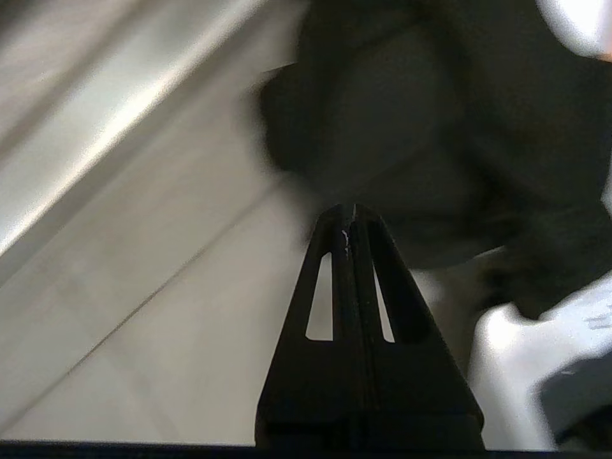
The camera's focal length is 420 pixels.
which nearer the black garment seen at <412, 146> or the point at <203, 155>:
black garment seen at <412, 146>
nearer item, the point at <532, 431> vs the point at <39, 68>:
point at <532, 431>
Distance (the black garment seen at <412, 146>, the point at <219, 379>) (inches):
22.7
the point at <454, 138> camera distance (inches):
14.9
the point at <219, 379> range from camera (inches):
30.1
